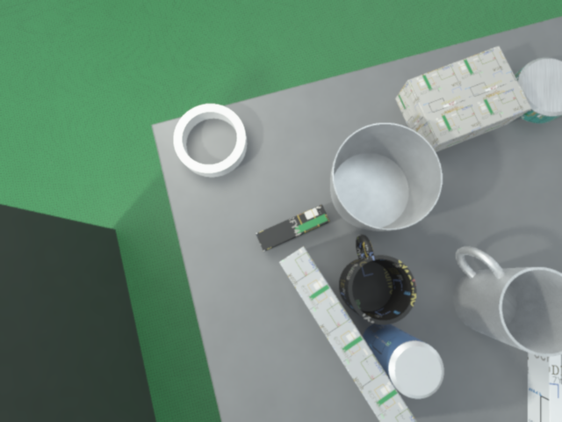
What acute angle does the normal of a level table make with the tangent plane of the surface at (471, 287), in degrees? 2°
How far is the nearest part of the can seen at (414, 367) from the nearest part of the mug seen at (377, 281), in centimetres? 1 cm
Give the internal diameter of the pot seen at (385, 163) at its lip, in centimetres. 12 cm
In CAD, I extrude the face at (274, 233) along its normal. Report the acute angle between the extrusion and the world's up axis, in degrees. 0°
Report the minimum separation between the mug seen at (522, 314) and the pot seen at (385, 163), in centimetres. 6 cm
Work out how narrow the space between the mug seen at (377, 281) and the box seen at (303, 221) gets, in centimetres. 4 cm
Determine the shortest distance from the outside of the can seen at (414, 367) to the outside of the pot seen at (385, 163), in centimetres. 11 cm
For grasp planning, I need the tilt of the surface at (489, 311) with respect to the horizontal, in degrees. 88°
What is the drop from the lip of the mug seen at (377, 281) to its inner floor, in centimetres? 7 cm
